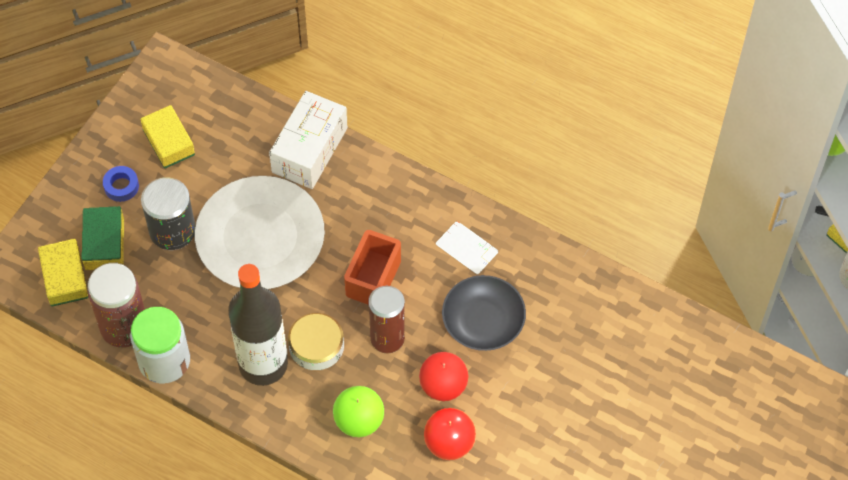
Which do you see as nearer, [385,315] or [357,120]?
[385,315]

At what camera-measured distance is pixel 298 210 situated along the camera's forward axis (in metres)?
3.131

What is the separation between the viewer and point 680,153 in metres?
4.236

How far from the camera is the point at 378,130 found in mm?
4260

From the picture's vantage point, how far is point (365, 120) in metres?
4.272

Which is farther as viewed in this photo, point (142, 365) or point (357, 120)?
point (357, 120)

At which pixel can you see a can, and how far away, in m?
(316, 341), 2.994 m

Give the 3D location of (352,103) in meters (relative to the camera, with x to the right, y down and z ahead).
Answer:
(-0.156, -0.298, 4.292)

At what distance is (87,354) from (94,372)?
966 mm

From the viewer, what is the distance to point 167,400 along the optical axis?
118.42 inches

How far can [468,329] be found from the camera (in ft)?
9.972

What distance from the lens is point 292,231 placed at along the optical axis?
312.0 cm

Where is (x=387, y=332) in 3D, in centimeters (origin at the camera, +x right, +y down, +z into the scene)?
(-5.5, 13.9, 295.3)

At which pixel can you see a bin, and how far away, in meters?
[372, 265], 3.093 meters

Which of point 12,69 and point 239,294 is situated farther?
point 12,69

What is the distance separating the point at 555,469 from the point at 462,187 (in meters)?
0.503

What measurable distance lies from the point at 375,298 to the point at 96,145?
23.23 inches

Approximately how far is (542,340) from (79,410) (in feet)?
4.185

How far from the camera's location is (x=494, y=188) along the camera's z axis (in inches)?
165.06
